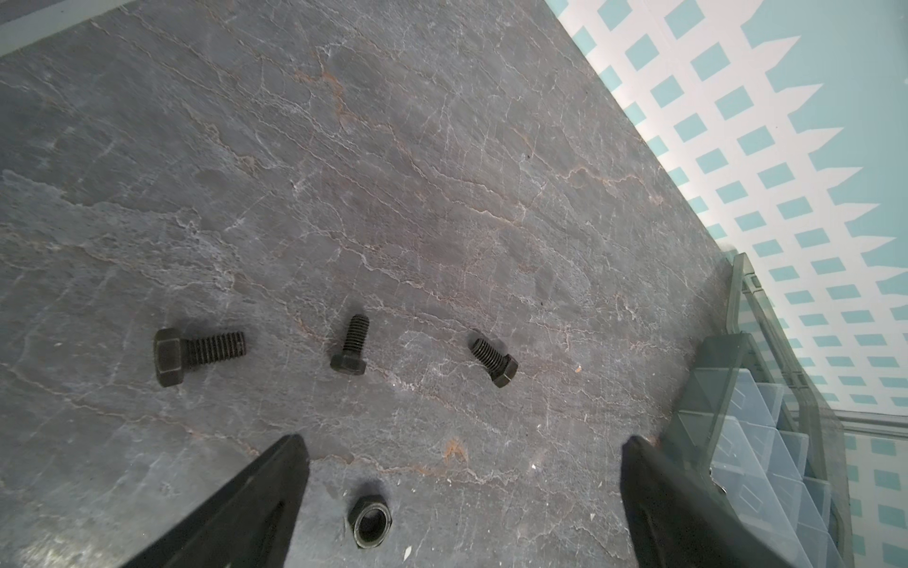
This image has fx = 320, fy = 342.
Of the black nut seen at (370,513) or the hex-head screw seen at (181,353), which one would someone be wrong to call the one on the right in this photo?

the hex-head screw

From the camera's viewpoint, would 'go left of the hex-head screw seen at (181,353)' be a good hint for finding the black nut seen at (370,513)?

no

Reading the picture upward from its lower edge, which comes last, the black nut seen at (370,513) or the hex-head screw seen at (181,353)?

the hex-head screw

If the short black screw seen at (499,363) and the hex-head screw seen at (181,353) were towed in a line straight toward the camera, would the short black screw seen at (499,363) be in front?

no

